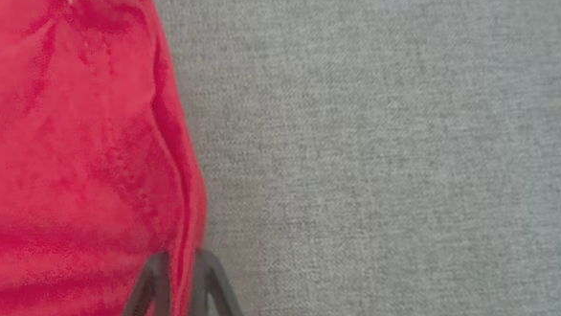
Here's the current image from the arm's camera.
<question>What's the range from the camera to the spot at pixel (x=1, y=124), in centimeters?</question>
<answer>12.1 centimeters.</answer>
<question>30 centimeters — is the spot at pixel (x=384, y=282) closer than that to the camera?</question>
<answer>Yes.</answer>
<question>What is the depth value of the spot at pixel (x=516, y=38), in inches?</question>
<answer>6.4 inches.</answer>
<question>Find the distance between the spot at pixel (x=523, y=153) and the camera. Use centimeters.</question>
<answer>14.8 centimeters.</answer>
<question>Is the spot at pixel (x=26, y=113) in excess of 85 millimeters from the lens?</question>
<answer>Yes.</answer>
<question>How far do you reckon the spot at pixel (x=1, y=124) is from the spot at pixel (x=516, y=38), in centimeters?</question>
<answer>15.3 centimeters.</answer>
